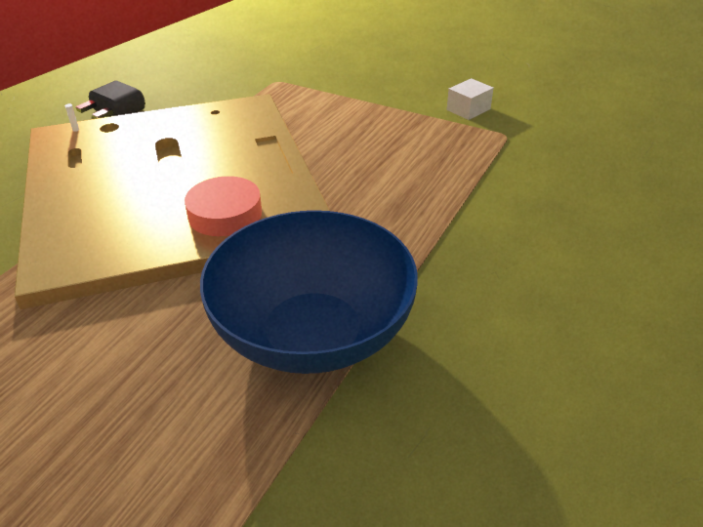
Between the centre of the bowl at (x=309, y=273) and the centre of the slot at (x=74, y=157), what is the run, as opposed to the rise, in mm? 240
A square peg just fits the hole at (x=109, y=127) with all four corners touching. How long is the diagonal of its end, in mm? 15
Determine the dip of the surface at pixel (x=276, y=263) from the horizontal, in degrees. 45
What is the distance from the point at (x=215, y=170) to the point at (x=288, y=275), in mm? 125
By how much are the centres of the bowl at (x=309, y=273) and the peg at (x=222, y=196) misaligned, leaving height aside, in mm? 109
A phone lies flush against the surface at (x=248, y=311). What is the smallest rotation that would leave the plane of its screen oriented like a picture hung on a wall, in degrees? 54
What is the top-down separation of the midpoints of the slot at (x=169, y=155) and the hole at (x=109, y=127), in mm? 69
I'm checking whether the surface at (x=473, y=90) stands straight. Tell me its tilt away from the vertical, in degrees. 89
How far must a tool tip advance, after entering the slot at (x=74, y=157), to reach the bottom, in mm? 6
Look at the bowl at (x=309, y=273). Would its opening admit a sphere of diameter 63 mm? yes
